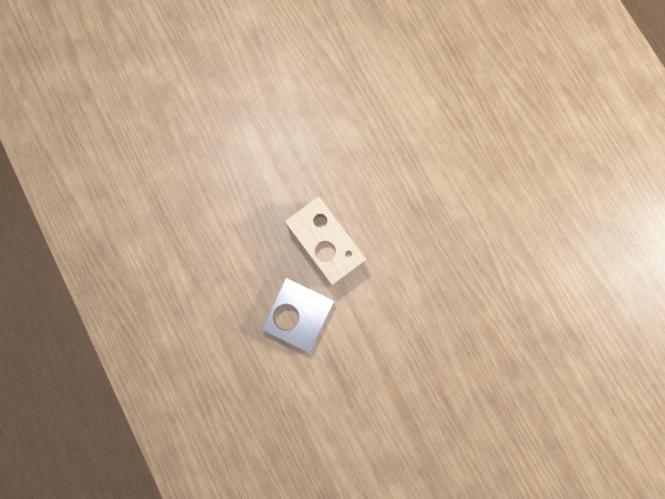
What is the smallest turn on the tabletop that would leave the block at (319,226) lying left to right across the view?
53 degrees
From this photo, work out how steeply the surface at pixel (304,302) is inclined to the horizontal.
0 degrees
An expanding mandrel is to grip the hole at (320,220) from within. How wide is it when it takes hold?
2.2 centimeters
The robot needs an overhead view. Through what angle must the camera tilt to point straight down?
6 degrees
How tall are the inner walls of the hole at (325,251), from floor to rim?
2.1 centimeters
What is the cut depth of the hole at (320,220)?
3.4 centimeters
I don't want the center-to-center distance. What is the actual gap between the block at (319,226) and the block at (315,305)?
2.0 centimeters
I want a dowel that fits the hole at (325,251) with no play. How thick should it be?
3.3 centimeters
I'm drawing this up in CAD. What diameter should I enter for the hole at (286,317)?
4.2 centimeters
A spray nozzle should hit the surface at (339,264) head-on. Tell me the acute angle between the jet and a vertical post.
0 degrees
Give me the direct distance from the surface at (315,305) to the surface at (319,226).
12.7 centimeters
